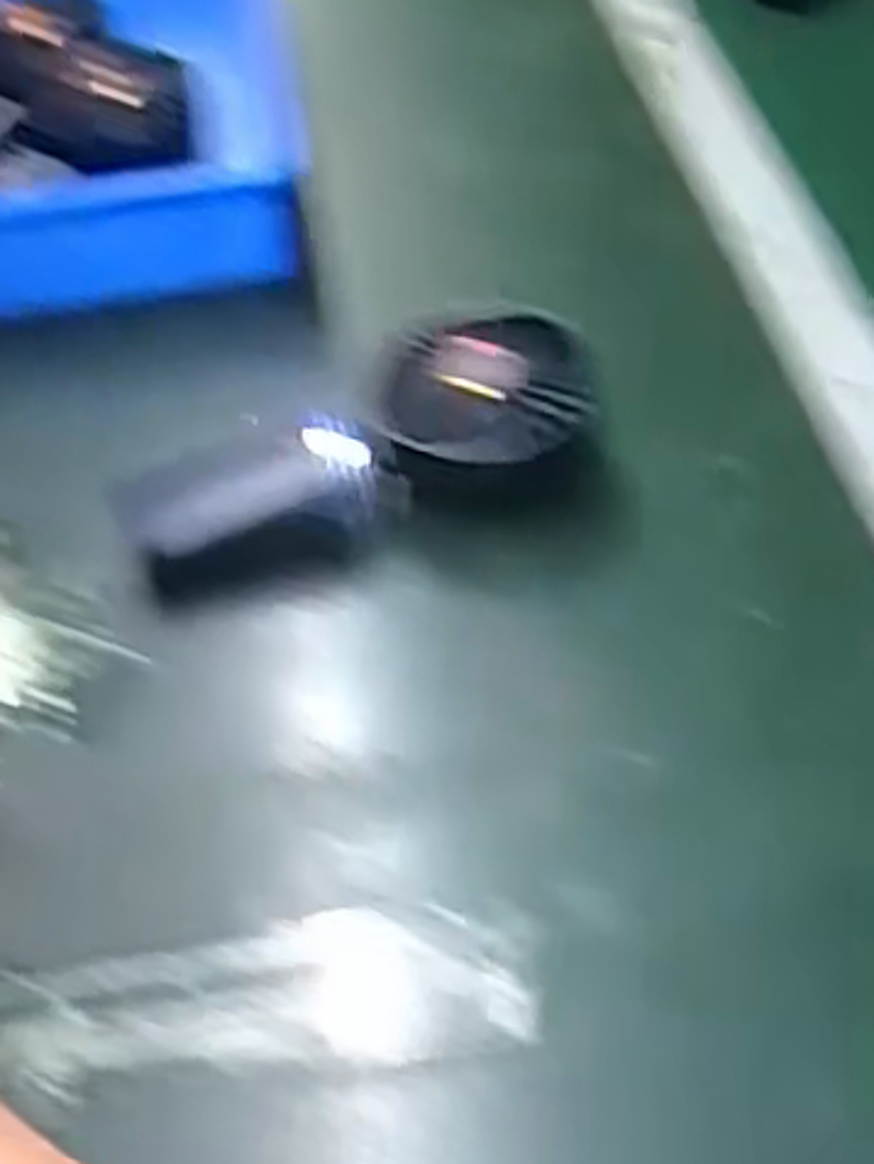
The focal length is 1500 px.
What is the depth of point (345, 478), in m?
0.534
